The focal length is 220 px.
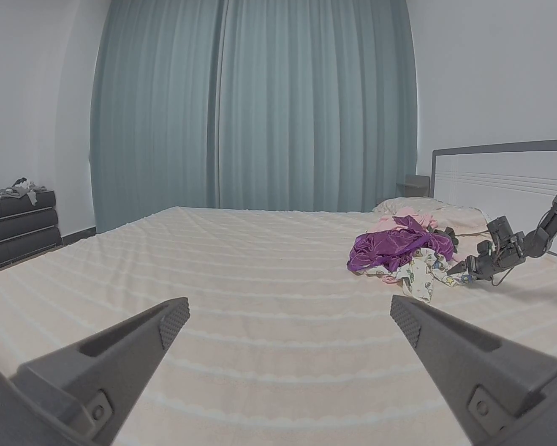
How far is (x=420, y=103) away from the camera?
1.450 metres

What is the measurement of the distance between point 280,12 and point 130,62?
1574mm

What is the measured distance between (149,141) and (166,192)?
51.1 cm

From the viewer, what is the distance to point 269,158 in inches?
68.06

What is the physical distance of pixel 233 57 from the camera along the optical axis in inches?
60.49

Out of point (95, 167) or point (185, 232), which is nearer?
point (185, 232)

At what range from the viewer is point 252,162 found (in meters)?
1.750

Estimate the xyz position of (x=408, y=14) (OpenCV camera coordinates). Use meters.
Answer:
(1.207, -1.898, 1.260)

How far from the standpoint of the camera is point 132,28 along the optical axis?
4.954ft

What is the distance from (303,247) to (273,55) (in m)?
1.632

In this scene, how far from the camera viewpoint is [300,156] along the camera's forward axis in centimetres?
169.7

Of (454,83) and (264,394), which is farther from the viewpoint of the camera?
(454,83)

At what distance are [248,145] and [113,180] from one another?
1.492 metres

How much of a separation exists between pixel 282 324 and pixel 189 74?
2.067 meters

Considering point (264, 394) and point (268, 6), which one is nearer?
point (264, 394)

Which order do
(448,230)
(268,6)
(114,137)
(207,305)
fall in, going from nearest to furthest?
1. (207,305)
2. (448,230)
3. (268,6)
4. (114,137)

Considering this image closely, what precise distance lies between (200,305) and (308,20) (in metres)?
2.161

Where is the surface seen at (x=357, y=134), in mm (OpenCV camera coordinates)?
(643, -707, 1615)

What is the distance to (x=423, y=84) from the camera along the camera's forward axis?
135.5cm

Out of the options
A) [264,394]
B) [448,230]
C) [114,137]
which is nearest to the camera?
[264,394]

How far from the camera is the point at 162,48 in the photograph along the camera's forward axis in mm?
1548

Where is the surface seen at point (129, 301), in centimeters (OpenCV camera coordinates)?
(-35.4, 19.5, 46.0)

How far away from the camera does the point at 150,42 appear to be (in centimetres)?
154.0
